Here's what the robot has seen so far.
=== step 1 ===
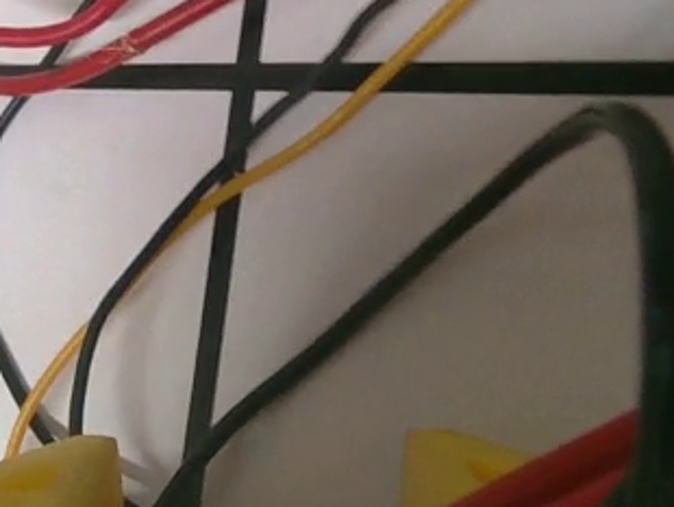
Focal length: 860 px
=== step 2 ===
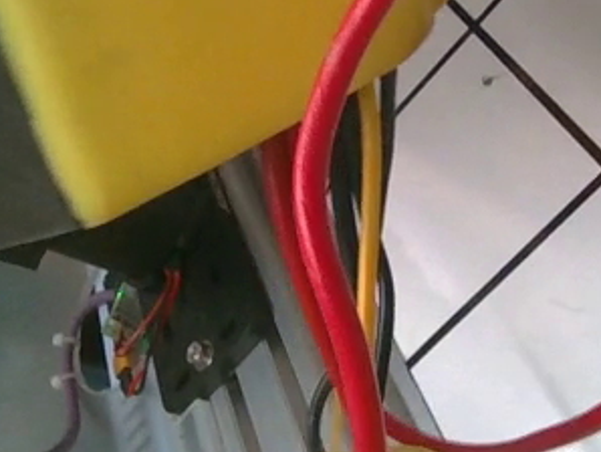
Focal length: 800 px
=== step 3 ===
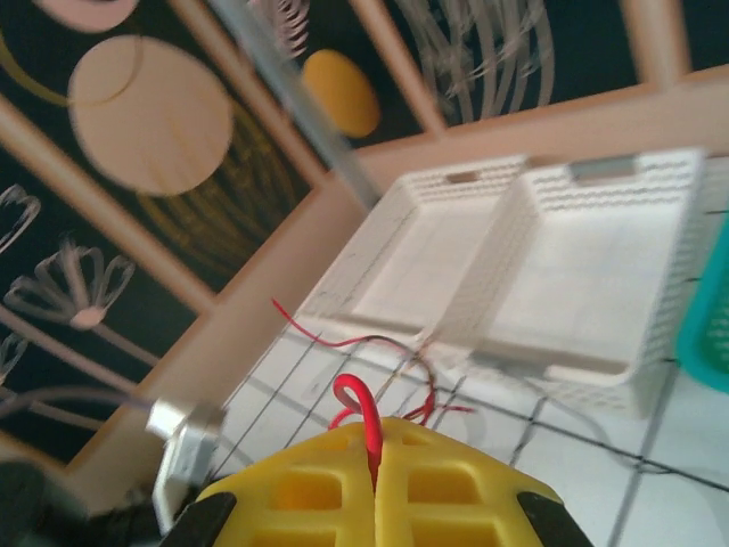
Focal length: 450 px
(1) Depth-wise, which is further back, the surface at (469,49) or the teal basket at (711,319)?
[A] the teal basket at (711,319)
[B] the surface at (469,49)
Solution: B
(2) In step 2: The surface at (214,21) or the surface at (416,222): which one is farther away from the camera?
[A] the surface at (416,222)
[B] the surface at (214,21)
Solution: A
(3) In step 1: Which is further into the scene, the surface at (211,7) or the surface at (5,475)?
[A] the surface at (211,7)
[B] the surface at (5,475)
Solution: A
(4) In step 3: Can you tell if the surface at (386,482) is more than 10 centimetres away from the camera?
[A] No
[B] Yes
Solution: A
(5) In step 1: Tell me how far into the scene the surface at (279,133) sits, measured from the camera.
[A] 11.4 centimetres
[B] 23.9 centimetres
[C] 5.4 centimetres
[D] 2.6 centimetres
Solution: A
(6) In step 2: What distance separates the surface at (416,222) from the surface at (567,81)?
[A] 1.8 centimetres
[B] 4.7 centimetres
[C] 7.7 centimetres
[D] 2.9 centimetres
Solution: C
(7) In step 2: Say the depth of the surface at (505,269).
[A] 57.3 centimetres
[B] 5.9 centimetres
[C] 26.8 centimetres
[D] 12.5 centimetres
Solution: C
